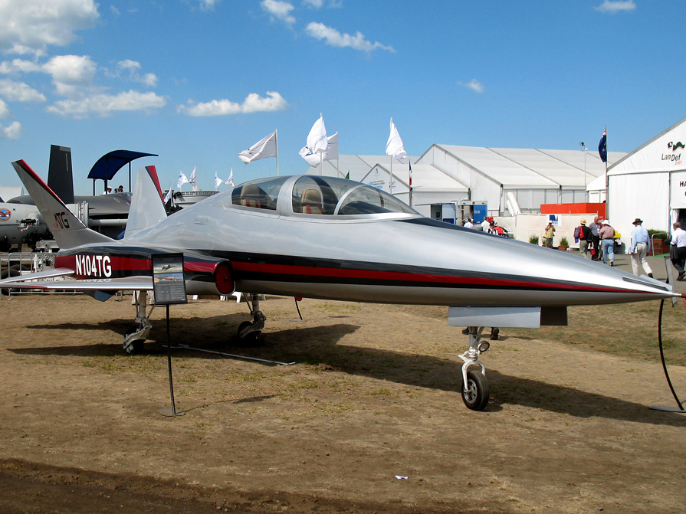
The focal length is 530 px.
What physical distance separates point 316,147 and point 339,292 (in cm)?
2280

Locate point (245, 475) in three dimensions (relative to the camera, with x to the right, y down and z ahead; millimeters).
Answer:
(-767, 1720, 4176)

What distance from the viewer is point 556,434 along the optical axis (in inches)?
211

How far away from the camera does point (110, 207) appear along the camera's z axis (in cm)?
2221

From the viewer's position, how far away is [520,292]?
5.26 meters

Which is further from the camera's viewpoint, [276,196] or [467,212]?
[467,212]

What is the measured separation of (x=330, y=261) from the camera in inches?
248

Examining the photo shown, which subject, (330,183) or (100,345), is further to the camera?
(100,345)

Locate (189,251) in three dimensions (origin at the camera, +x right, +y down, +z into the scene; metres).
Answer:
(-2.30, -0.08, 7.94)

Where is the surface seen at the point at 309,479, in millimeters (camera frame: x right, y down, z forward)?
(-262, 1727, 4116)

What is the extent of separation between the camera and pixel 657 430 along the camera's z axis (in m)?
5.51

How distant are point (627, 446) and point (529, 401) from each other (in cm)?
153

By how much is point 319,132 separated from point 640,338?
827 inches

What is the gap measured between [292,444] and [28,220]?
20.2 meters

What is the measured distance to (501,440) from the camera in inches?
203

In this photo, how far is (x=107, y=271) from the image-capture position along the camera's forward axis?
817cm

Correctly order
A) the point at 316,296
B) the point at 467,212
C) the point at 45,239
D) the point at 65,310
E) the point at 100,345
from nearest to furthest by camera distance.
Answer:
the point at 316,296 < the point at 100,345 < the point at 65,310 < the point at 45,239 < the point at 467,212

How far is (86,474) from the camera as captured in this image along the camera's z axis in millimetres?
4122

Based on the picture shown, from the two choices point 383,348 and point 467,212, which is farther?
point 467,212

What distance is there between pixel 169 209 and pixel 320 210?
1796cm

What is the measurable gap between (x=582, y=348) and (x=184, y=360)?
6.91 m

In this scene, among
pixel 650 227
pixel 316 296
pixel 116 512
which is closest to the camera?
pixel 116 512

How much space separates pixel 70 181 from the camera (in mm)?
23525
